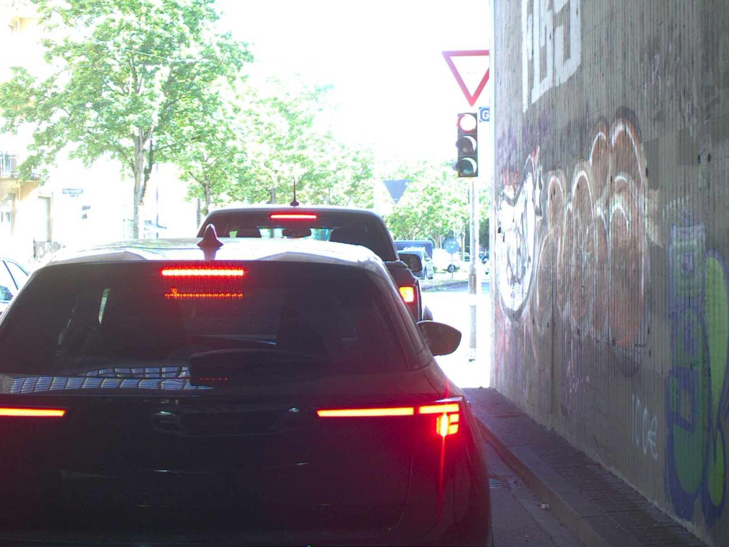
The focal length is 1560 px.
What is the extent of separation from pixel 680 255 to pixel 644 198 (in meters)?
0.99

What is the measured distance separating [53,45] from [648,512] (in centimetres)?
5128

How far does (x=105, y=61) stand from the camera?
54066mm

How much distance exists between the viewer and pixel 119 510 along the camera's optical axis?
4.33 m

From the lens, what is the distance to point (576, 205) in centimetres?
1147

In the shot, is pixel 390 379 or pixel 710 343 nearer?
pixel 390 379

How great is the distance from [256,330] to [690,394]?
3.76 m

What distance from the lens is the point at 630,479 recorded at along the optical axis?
9459 millimetres

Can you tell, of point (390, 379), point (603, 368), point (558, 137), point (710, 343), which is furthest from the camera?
point (558, 137)

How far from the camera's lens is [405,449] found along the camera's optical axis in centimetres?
445

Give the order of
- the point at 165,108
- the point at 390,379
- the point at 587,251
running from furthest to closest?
the point at 165,108, the point at 587,251, the point at 390,379

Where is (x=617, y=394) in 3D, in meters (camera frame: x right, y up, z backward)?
(1.59, -0.75, -9.86)

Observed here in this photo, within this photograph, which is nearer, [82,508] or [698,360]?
[82,508]

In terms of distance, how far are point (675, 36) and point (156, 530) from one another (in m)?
4.92

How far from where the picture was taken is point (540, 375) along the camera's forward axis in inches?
523

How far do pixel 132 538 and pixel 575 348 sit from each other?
7.46m

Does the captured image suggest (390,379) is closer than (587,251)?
Yes

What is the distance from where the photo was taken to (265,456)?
427cm

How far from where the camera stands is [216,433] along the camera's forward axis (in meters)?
4.33

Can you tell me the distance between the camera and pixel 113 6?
53949 millimetres

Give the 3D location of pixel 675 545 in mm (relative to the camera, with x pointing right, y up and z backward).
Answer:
(1508, -1313, -7598)

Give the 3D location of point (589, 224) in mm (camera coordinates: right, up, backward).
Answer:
(1571, 335, -10891)

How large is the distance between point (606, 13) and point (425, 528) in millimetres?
6391
